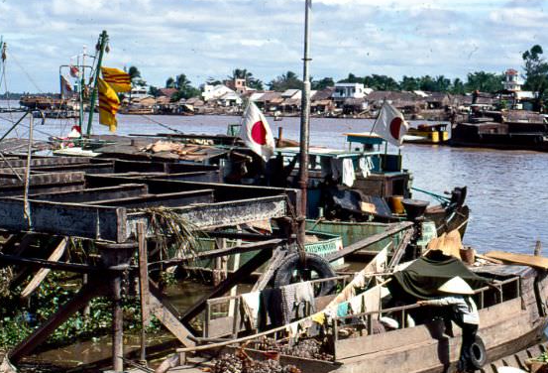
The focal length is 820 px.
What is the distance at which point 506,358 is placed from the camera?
599 inches

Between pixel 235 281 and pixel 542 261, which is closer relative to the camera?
pixel 235 281

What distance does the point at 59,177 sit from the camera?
14659 mm

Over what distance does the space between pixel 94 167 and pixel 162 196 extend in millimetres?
4660

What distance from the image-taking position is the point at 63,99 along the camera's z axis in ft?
163

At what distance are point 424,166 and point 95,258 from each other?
47849 millimetres

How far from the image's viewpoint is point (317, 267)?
45.6ft

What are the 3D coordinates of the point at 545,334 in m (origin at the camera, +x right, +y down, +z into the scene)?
(5.92, 3.24, 18.40)

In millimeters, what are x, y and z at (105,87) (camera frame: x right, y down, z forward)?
(-6215, -3641, 30138)

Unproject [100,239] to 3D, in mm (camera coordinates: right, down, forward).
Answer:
(-2309, 707, 10877)

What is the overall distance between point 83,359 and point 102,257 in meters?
4.19

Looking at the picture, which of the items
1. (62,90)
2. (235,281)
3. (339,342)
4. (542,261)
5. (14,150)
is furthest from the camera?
(62,90)

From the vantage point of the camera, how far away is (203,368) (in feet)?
36.4

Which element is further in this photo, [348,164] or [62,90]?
[62,90]

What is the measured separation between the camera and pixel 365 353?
39.2ft

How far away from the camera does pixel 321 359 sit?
1147cm

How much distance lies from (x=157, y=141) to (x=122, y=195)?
16.8m

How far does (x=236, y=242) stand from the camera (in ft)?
69.0

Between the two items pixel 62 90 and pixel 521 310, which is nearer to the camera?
pixel 521 310

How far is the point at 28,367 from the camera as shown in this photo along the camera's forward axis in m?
13.1

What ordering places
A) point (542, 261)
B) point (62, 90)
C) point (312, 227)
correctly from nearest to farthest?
point (542, 261), point (312, 227), point (62, 90)

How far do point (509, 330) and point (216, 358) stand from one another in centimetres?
655

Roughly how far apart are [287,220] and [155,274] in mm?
6606
